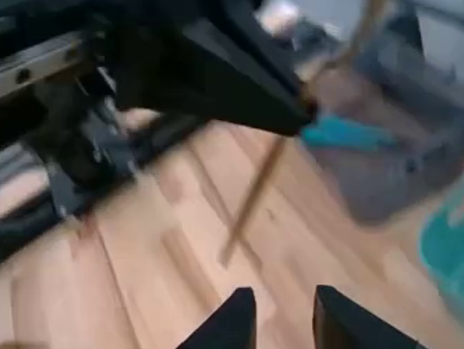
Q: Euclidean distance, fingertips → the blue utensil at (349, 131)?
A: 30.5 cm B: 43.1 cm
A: B
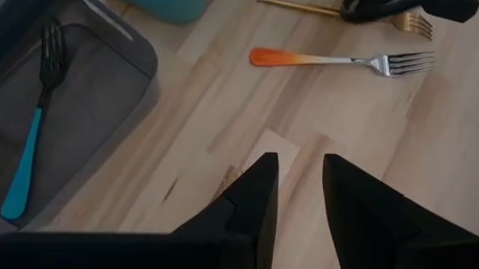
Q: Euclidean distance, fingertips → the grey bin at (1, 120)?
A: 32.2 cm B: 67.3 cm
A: A
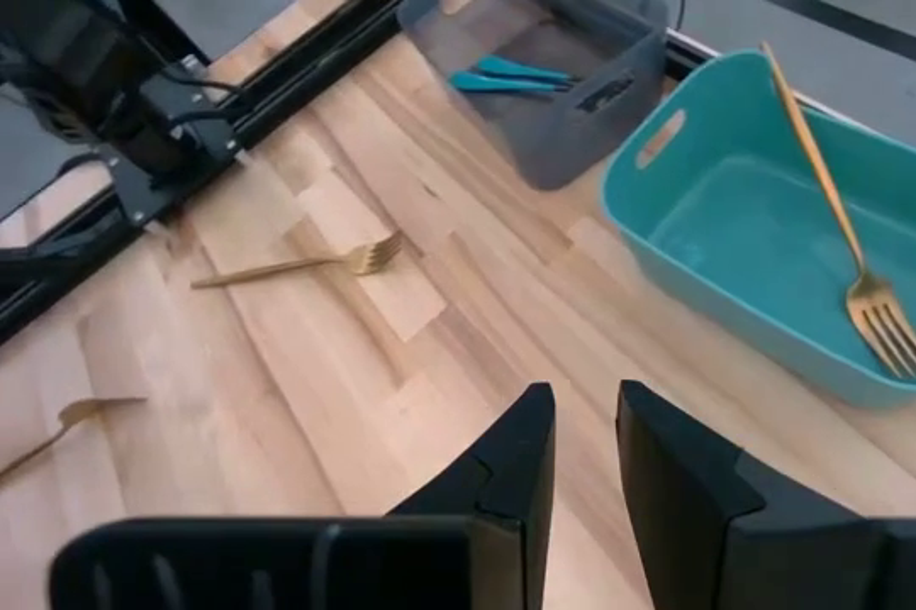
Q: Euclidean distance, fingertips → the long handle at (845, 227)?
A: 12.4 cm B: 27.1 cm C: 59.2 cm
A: B
